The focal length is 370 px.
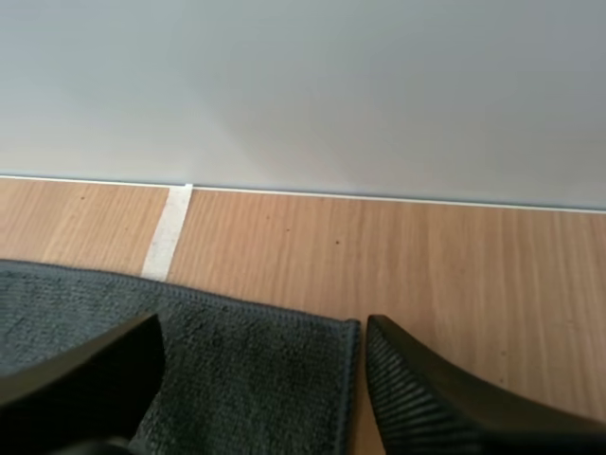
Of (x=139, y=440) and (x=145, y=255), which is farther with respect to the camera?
(x=145, y=255)

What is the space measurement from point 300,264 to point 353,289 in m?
0.02

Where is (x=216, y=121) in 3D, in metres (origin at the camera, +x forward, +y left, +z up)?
(0.122, 0.030, 0.036)

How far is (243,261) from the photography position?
144 mm

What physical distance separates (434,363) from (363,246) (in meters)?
0.06

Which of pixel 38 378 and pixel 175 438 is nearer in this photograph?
pixel 38 378

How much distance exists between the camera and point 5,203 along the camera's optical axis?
18.0 cm

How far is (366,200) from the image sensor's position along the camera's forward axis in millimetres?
142

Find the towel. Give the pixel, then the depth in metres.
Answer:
[246, 379], 0.127 metres

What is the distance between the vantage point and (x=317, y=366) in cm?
12.4

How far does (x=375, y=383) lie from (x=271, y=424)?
4.2 cm

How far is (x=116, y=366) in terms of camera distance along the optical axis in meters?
0.09

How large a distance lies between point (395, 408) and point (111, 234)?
0.14m

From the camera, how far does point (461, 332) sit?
11.9 cm

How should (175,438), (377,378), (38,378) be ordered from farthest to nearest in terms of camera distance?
(175,438)
(377,378)
(38,378)

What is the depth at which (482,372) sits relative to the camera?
0.11 m

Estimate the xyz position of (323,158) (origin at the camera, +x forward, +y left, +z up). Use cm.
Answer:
(13.0, -0.6, 2.5)

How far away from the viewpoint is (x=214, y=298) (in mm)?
140
